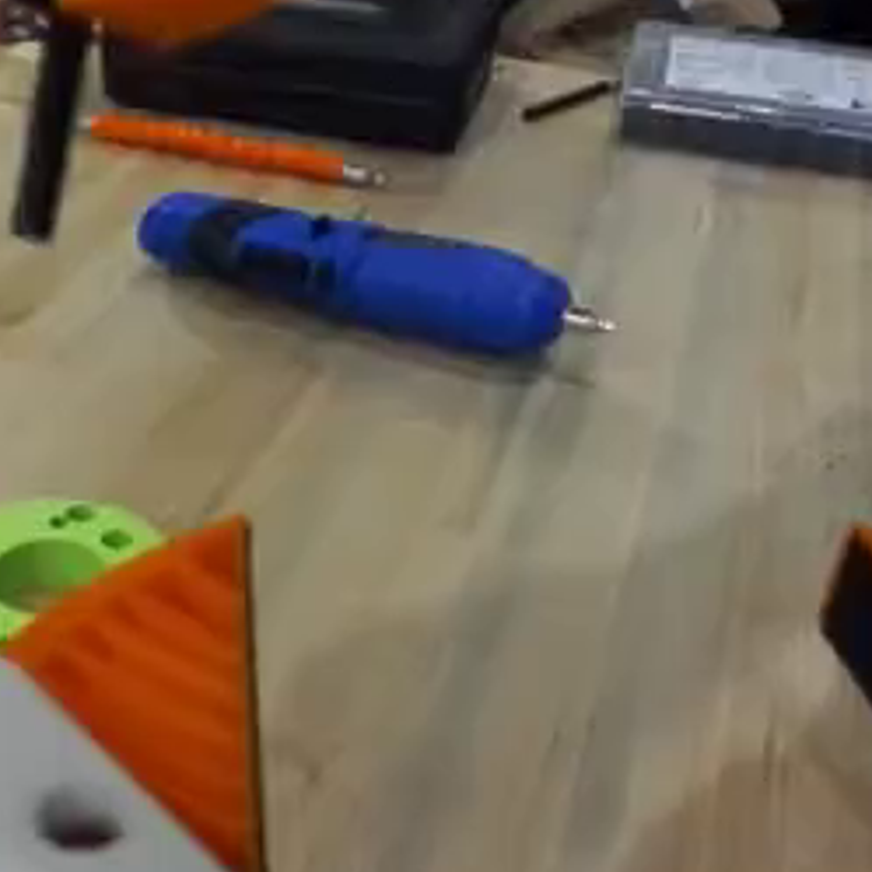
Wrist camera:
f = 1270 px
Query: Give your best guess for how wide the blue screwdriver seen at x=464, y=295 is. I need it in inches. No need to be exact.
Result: 2
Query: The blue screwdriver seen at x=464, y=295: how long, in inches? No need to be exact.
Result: 9
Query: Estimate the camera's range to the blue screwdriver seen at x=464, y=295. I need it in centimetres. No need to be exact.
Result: 55
